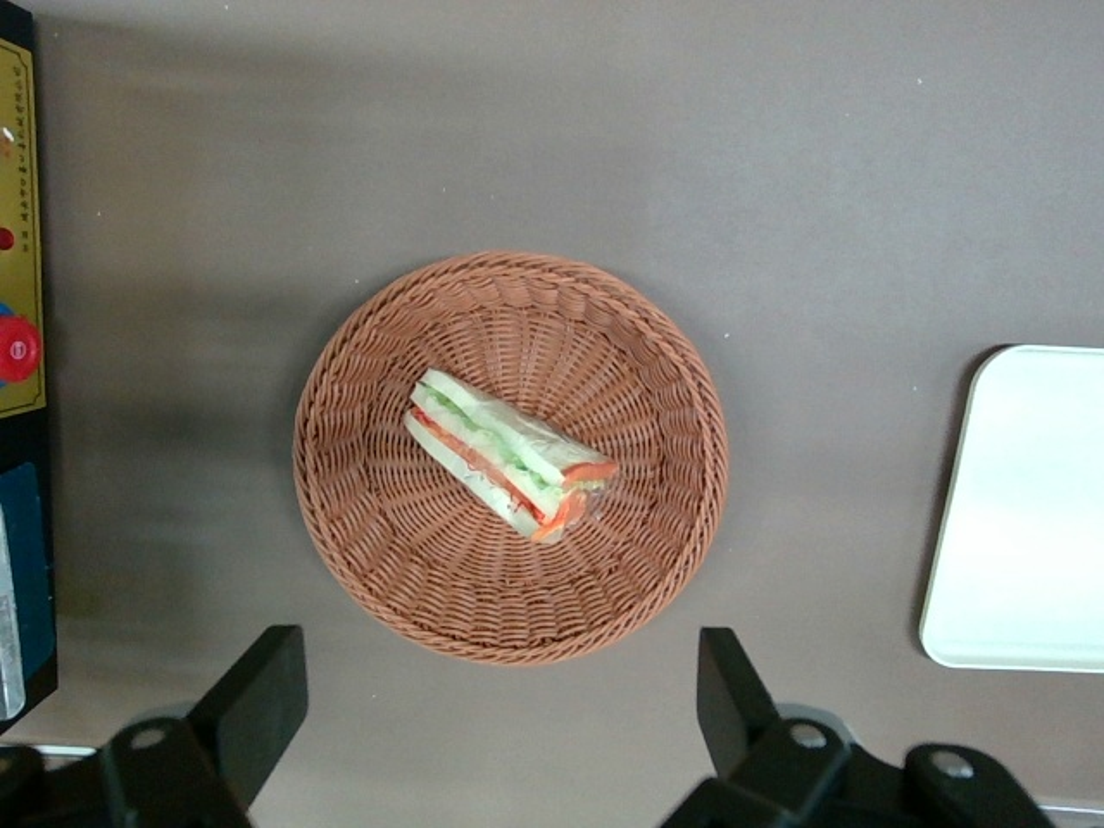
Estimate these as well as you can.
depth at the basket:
46.8 centimetres.
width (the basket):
29.1 centimetres.
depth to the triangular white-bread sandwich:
39.1 centimetres.
